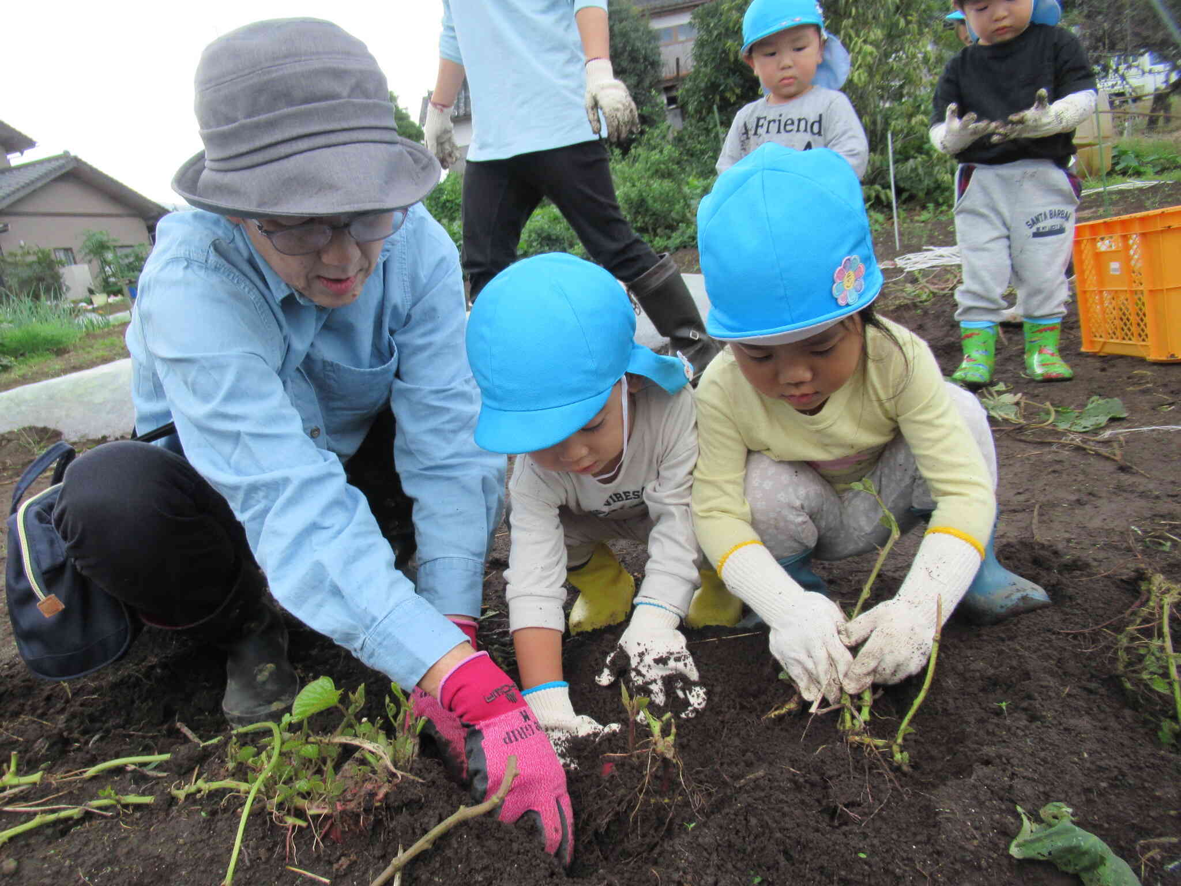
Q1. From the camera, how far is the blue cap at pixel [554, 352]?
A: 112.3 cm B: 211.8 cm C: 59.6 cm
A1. A: 112.3 cm

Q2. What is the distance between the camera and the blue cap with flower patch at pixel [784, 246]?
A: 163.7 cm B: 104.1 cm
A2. B: 104.1 cm

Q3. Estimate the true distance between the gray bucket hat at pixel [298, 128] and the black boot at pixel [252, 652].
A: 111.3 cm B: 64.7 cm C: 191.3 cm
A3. B: 64.7 cm

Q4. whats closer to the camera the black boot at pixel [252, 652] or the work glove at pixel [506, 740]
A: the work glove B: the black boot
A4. A: the work glove

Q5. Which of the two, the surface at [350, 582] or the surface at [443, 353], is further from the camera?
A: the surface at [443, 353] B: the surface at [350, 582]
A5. A: the surface at [443, 353]

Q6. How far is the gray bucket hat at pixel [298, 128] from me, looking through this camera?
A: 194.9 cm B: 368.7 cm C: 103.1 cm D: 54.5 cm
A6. C: 103.1 cm

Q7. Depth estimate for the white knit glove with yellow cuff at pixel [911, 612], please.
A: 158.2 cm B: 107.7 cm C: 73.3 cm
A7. B: 107.7 cm

